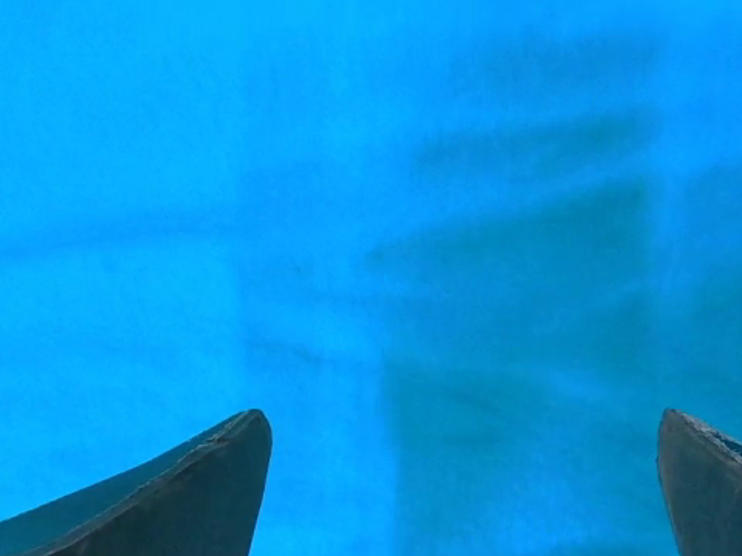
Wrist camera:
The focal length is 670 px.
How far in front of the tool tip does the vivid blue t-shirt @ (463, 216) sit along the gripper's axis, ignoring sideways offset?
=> About 2.5 in along the axis.
